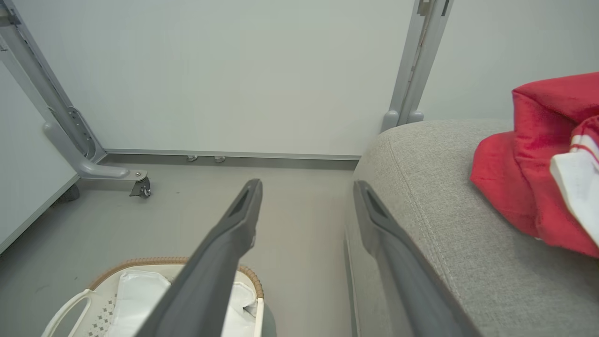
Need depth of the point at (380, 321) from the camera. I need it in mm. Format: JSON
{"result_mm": 251}
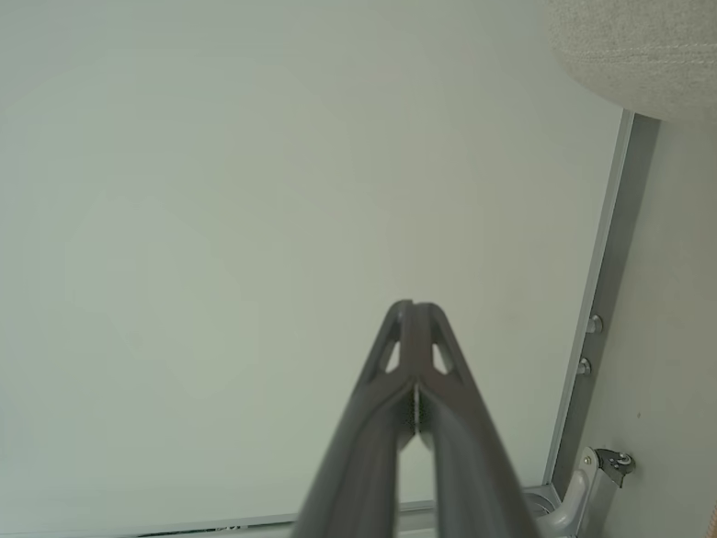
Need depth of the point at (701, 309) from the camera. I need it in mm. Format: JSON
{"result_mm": 584}
